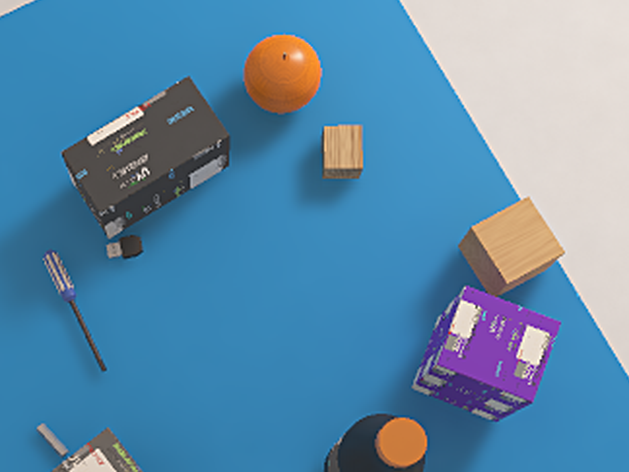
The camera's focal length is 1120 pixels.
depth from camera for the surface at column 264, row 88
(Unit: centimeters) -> 97.4
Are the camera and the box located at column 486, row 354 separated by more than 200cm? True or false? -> False.
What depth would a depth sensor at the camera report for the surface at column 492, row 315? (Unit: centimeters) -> 86.6
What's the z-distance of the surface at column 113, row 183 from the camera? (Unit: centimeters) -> 91.5
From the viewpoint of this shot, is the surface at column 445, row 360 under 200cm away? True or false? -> True.
